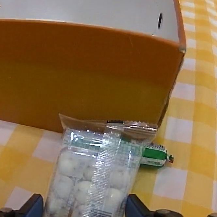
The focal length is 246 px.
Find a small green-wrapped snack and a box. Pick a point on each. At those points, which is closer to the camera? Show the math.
Small green-wrapped snack: at (156, 157), depth: about 19.8 cm
Box: at (30, 68), depth: about 17.2 cm
Compare the depths: 17.2 < 19.8
Closer to the camera: box
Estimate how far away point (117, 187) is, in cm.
13.3
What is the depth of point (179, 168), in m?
0.209
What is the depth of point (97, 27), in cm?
13.5
